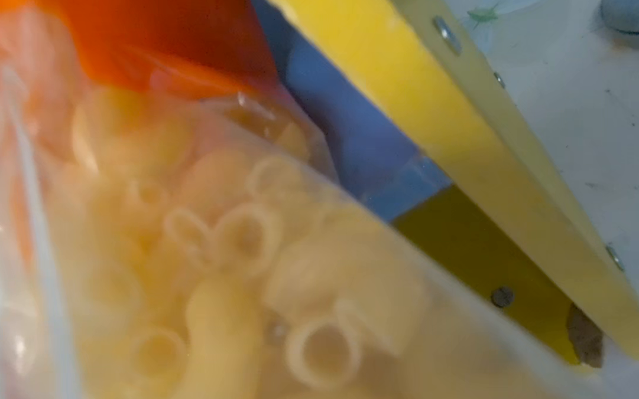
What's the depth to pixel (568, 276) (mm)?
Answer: about 123 mm
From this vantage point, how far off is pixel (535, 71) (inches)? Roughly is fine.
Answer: about 10 in
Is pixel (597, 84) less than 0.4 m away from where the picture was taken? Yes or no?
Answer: yes
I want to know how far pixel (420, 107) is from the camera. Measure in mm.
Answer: about 79 mm
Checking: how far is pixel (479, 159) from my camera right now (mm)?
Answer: about 89 mm
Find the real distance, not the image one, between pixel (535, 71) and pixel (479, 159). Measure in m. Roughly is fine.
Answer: about 0.21 m
